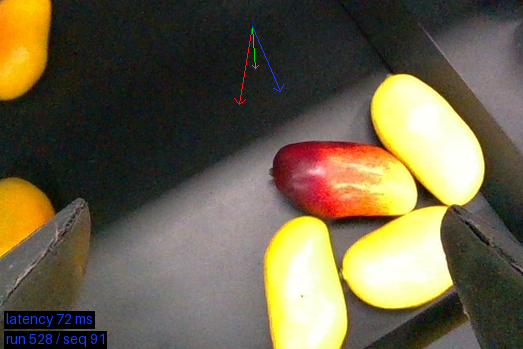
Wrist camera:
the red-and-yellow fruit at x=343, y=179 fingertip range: 23.8 cm.
